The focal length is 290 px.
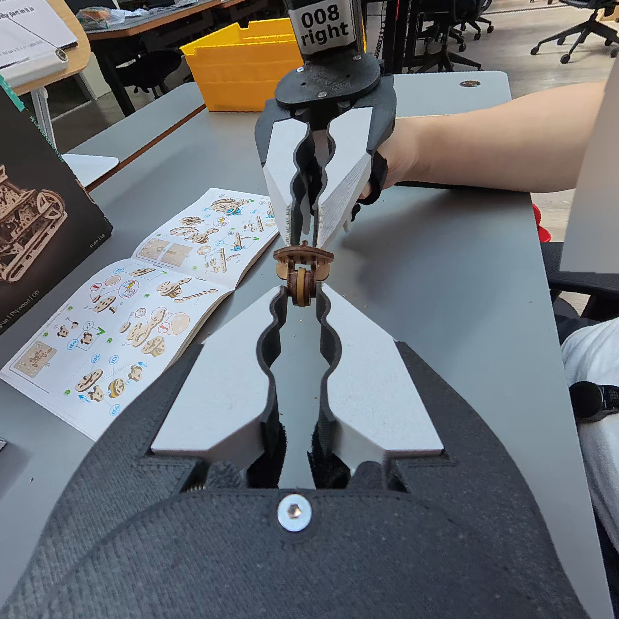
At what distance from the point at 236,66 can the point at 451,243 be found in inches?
19.99

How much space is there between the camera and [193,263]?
0.960ft

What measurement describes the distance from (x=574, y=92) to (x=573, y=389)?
0.880ft

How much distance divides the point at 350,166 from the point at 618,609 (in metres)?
0.363

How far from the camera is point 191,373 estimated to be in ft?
0.271

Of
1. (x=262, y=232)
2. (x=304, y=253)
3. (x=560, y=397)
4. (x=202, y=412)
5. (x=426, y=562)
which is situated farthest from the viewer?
(x=262, y=232)

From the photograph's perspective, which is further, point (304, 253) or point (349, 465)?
point (304, 253)

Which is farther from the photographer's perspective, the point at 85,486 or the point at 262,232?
the point at 262,232

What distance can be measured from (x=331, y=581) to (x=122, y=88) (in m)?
2.896

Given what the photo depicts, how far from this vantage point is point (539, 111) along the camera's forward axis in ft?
0.884

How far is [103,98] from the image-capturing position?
12.832ft

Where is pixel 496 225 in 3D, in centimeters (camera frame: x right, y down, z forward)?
(18.6, -8.4, 29.5)

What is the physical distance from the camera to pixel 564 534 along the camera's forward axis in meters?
0.145

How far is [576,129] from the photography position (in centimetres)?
26.7

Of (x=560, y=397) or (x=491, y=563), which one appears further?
(x=560, y=397)

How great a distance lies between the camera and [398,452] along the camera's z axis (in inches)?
2.50

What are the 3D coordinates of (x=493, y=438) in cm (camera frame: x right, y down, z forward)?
(4.2, 3.0, 6.7)

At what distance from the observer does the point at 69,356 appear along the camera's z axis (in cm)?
23.3

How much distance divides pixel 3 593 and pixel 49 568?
7.48 inches

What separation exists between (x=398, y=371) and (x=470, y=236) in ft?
0.853

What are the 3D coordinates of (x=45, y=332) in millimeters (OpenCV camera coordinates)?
(-237, 21, 250)

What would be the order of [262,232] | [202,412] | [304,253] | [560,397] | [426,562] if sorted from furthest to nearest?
[262,232]
[560,397]
[304,253]
[202,412]
[426,562]

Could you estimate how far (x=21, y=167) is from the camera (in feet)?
0.830
